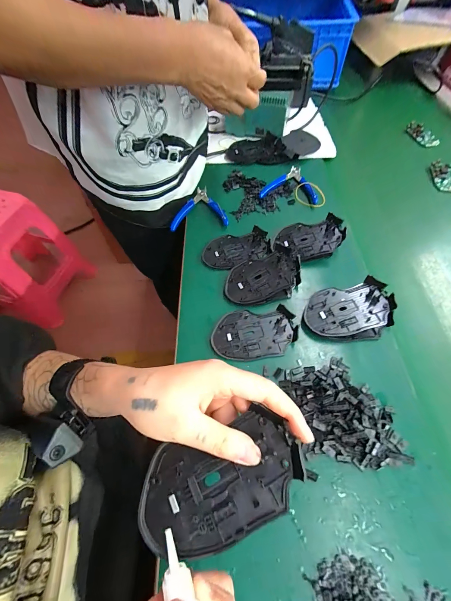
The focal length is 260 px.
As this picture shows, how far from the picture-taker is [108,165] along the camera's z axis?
1.328ft

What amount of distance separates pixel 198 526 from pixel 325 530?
15.8cm

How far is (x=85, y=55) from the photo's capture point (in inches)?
11.18

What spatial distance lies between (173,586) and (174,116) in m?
0.525

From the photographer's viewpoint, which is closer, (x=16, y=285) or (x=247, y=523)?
(x=247, y=523)

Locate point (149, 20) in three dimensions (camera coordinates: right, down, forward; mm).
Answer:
(-80, -295, 269)

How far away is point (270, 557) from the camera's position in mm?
242

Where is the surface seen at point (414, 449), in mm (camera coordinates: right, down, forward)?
(207, 163, 280)

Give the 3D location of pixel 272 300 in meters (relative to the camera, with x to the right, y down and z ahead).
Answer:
(0.071, 0.000, 0.384)

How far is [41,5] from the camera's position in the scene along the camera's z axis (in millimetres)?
240

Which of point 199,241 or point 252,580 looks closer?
point 252,580

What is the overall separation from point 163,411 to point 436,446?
308 mm

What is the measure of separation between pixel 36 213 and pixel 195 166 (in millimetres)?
854

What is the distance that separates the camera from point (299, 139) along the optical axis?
58.4 cm

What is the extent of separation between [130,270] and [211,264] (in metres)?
1.045

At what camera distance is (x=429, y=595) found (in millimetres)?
222

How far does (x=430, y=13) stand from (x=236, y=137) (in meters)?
1.029

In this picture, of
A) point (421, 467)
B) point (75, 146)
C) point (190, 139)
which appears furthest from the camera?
point (190, 139)

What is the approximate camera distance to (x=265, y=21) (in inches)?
23.53

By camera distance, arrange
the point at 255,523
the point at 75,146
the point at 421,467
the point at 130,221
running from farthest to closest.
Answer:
the point at 130,221, the point at 75,146, the point at 421,467, the point at 255,523

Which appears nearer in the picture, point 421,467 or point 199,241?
point 421,467

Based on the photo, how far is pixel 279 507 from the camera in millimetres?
173

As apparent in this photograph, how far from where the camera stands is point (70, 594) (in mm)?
264
